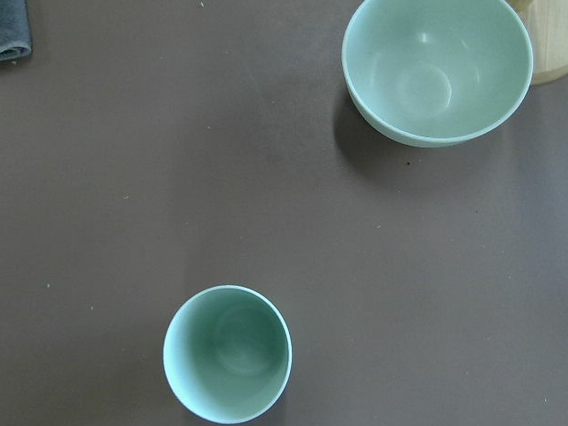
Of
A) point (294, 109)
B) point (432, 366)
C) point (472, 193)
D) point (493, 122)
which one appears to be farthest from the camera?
point (294, 109)

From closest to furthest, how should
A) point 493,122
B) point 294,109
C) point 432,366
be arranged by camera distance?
point 493,122, point 432,366, point 294,109

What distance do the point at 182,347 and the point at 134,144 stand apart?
185 mm

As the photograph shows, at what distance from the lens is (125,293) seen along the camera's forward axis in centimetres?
34.1

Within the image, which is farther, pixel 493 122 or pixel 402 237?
pixel 402 237

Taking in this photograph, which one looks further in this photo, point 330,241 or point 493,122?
point 330,241

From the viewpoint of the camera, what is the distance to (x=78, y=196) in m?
0.359

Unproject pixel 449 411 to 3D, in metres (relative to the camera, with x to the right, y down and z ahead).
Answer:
(0.121, 0.146, 0.309)

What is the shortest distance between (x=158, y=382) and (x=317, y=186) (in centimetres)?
19.8

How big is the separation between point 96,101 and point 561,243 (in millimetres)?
403

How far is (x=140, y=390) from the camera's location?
0.326 m

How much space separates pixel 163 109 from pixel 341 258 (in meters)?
0.200

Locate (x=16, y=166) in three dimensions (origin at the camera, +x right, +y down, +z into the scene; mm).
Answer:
(-232, -41, 368)

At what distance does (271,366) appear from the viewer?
1.046 feet

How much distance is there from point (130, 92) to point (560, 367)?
1.344 ft

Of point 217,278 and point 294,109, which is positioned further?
point 294,109

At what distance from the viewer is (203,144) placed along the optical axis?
14.24 inches

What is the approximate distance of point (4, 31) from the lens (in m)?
0.379

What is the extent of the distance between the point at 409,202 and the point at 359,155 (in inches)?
2.21

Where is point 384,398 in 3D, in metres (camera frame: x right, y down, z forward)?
(0.074, 0.137, 0.314)

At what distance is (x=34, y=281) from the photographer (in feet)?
1.139

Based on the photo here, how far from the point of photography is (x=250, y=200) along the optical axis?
0.350m

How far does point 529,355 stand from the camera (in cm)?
31.3
